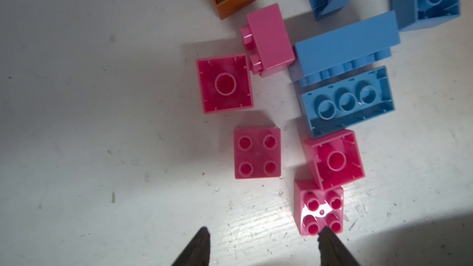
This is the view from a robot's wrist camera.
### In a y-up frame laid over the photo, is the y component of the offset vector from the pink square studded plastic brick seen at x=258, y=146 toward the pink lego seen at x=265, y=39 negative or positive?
positive

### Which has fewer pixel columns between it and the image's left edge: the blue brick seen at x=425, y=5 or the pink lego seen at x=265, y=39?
the pink lego

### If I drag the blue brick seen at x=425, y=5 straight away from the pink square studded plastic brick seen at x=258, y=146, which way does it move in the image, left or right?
right

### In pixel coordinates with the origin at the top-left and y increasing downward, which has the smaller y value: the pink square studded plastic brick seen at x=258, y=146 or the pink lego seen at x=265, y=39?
the pink lego

